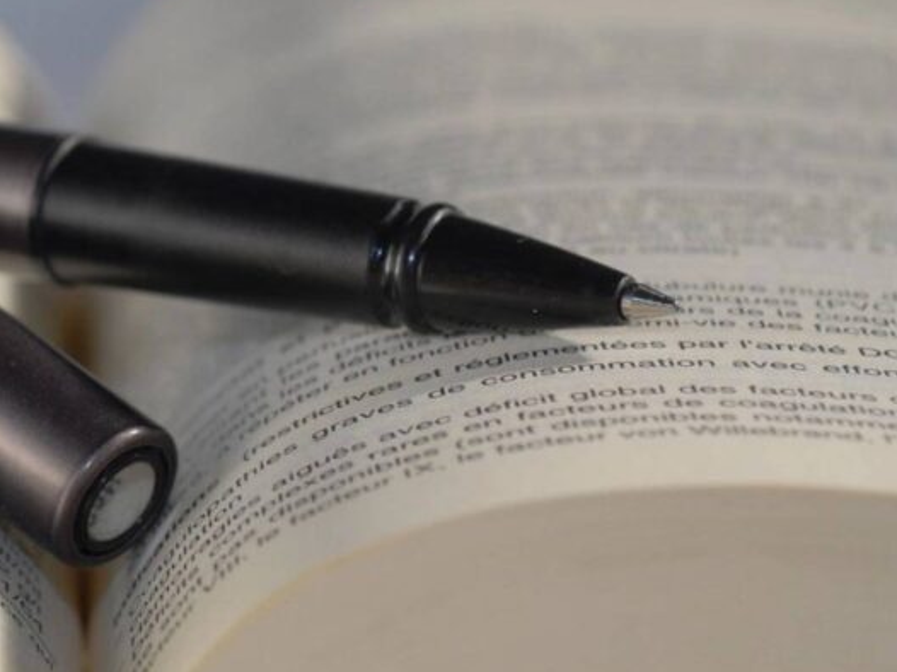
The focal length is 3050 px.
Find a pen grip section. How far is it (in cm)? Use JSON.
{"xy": [210, 234], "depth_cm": 24.1}
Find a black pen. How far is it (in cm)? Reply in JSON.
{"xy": [5, 196], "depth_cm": 25.0}
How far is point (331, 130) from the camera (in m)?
0.273
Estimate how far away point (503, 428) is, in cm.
21.6
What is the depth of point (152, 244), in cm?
24.4
